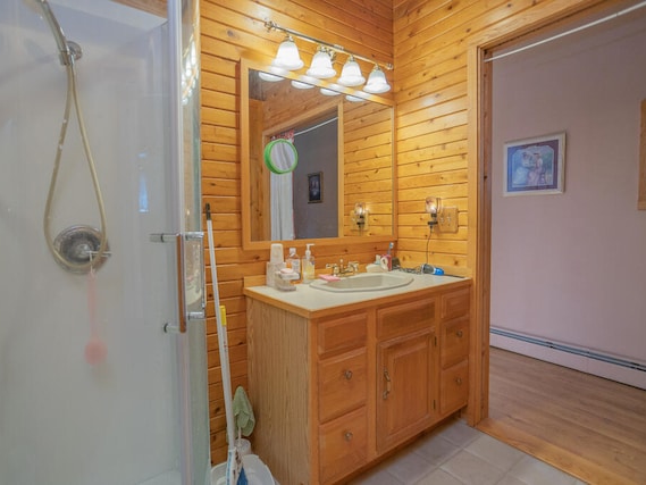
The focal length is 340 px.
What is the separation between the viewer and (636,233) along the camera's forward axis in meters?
2.44

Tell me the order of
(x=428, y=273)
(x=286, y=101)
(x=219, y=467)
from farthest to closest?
(x=428, y=273), (x=286, y=101), (x=219, y=467)

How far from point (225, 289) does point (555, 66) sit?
9.97 ft

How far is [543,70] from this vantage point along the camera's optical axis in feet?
9.39

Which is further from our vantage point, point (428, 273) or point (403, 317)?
point (428, 273)

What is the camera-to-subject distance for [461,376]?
80.8 inches

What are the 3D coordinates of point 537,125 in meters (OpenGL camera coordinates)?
(1.76, 0.96, -2.90)

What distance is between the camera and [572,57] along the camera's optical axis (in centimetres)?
271

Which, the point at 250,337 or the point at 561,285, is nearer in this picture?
the point at 250,337

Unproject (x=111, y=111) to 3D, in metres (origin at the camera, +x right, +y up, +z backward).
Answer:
(-0.79, 0.49, -1.24)

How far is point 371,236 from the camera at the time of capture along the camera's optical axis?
2315 millimetres

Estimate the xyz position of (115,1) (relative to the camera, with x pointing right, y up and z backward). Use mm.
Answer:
(-770, 889, -1227)

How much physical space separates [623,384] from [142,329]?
3.12m

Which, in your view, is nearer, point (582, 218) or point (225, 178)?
point (225, 178)

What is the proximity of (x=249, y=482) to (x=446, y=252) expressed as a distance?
5.37 feet

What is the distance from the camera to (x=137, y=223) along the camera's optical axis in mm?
1290

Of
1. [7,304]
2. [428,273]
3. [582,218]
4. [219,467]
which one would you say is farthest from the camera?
[582,218]

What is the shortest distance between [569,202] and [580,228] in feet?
0.71

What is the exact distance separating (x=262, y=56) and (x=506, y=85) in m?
2.35

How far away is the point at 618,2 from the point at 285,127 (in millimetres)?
1641

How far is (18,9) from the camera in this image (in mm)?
1085

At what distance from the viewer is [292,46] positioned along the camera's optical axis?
1.78m

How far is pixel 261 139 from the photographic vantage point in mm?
1788
